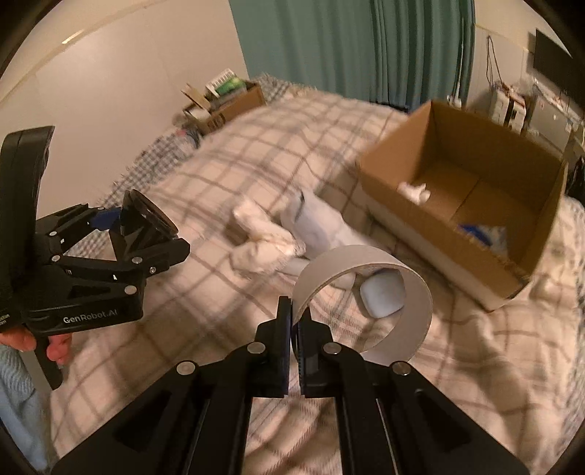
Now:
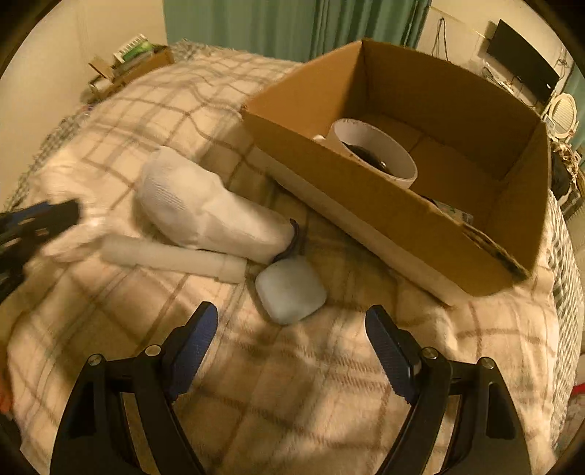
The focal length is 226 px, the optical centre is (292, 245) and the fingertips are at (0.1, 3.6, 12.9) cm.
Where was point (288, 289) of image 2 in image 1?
[382, 294]
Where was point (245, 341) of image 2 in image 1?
[350, 329]
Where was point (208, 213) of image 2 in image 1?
[337, 240]
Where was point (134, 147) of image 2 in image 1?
[262, 180]
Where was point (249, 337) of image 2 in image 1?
[353, 326]
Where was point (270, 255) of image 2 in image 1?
[372, 271]
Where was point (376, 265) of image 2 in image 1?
[441, 281]
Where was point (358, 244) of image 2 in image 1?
[431, 266]
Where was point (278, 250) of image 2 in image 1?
[379, 266]
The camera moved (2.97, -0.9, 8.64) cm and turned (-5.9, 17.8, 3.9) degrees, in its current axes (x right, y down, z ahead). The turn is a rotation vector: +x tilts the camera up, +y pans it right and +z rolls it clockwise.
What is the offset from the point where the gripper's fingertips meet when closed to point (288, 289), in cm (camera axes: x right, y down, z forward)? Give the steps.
In image 1: (382, 294)
Lens distortion: too large to triangulate
Depth by eye ≈ 17.0 cm
Right of the camera = (x − centre x) × depth / focal length = (288 − 292) × 17.0 / 226 = -0.3 cm
Down from the camera = (y − centre y) × depth / focal length = (289 − 245) × 17.0 / 226 = 3.3 cm
Offset = (right, down, depth) − fingertips = (-0.3, 3.3, 17.0) − (0.1, 3.6, 12.9) = (-0.4, -0.3, 4.1) cm
Between the fingers? no
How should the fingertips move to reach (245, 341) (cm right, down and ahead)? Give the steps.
In image 1: (350, 329)
Lens distortion: small
Corrected for the turn = (350, 329) rotated by (5.9, -17.8, -3.9) degrees = (282, 300)
Shift in y = 300 − 341 = -41 px
Pixels from centre = 300 − 245 = 55 px
Depth = (focal length × move down − pixels from centre × move ahead) / shift = (226 × (-0.9) − 55 × 8.64) / (-41) = (-203.4 − 475.2) / (-41) = -678.6 / (-41) = 16.6 cm
Right of the camera ≈ -3.7 cm
Down from the camera ≈ 7.6 cm
Offset = (right, down, depth) − fingertips = (-3.7, 7.6, 16.6) − (0.1, 3.6, 12.9) = (-3.8, 4.0, 3.7) cm
Between the fingers? no
